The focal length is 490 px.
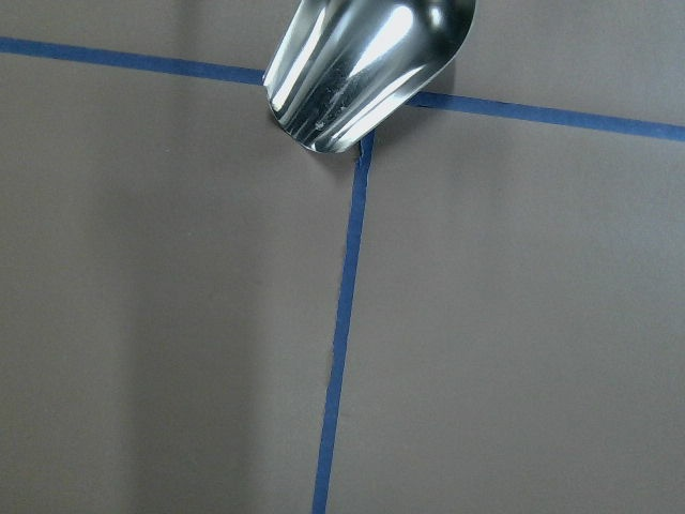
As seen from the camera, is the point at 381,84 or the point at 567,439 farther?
the point at 567,439

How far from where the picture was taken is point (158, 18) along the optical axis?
32.6 cm

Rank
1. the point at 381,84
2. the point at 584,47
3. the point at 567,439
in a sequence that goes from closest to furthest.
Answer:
the point at 381,84 < the point at 584,47 < the point at 567,439

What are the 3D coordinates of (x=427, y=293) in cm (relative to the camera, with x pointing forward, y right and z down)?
(34.5, 5.8, 2.7)

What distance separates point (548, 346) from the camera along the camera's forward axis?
35.0cm

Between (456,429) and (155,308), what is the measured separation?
0.229 meters

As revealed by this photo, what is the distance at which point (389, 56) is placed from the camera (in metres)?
0.308

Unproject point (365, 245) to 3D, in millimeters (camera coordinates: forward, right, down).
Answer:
(342, 15, -7)

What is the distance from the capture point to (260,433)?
35.2 cm

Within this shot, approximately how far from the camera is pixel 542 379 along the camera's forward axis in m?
0.352

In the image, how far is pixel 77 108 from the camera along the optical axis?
33.0cm

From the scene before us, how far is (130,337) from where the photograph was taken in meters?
0.344

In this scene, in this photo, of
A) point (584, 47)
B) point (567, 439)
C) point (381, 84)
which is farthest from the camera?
point (567, 439)

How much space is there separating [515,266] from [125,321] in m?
0.273

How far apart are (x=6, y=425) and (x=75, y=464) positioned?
0.180ft

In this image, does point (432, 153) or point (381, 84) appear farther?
point (432, 153)

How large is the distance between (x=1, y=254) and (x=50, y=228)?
0.127 feet

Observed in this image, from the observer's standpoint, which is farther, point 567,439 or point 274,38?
point 567,439

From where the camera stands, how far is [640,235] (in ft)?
1.131

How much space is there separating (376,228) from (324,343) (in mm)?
88

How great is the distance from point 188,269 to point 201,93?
119mm

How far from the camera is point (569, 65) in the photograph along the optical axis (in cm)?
33.4

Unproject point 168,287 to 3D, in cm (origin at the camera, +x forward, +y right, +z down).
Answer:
(34.1, -12.1, 2.2)
